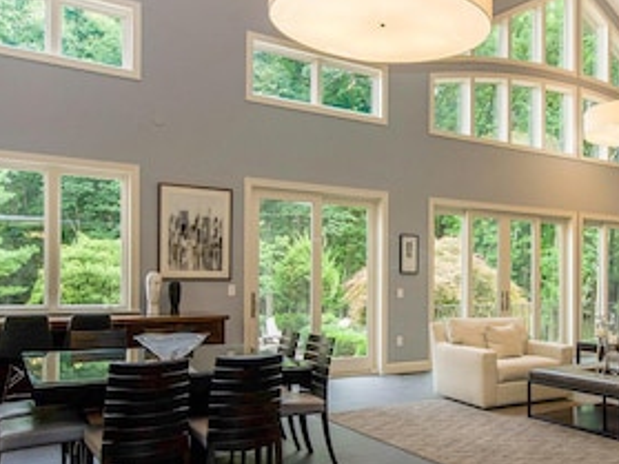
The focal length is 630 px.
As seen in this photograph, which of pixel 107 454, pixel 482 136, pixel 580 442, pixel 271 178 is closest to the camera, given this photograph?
pixel 107 454

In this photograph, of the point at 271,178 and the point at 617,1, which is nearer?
the point at 271,178

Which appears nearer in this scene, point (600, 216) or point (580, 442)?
point (580, 442)

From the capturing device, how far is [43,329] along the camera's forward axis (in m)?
5.76

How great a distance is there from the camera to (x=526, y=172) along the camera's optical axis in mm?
9324

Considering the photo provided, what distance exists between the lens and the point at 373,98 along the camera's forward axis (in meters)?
8.37

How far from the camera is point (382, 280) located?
8.24 meters

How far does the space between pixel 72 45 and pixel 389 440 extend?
494cm

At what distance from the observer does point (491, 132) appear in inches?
367

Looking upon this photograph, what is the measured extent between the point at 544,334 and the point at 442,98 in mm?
4018

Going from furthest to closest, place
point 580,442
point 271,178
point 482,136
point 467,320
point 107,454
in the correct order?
1. point 482,136
2. point 271,178
3. point 467,320
4. point 580,442
5. point 107,454

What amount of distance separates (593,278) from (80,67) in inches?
313

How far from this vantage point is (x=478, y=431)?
4917 mm

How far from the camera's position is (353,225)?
27.2ft

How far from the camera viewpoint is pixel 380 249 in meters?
8.27

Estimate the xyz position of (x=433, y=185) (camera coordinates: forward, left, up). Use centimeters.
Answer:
(859, -175, 64)

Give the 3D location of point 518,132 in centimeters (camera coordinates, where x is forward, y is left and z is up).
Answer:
(946, -326, 156)

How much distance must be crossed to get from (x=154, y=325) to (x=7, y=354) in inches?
50.0

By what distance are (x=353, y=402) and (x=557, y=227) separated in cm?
533

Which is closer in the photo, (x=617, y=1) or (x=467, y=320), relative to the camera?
(x=467, y=320)

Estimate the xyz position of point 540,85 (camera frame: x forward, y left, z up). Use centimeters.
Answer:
(946, -361, 230)

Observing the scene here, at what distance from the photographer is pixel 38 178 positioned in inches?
270

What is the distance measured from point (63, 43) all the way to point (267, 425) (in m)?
4.89
